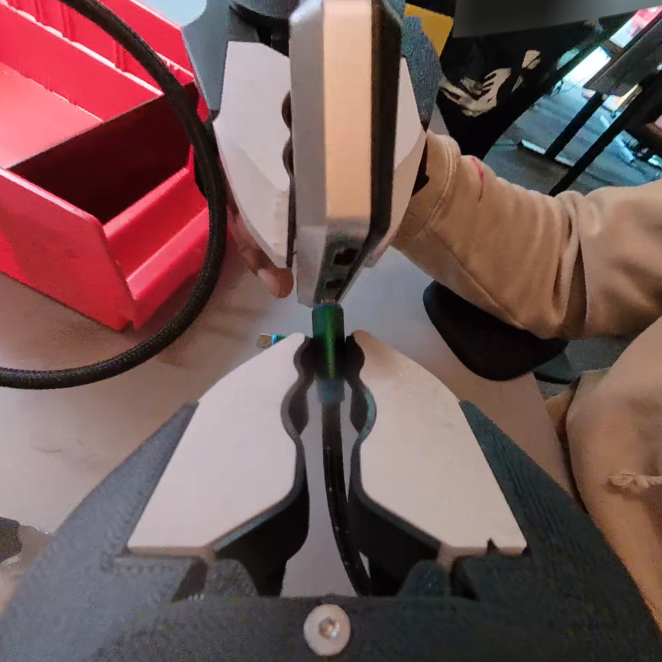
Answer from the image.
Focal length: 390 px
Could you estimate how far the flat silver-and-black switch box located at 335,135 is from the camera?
7.6 centimeters.
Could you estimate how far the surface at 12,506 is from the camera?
18.6 centimeters.
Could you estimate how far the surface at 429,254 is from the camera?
34.0 centimeters.
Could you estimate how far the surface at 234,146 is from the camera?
12.9 centimeters.
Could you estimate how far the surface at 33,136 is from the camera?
33.2 centimeters.
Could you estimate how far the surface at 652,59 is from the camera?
71.8 centimeters.
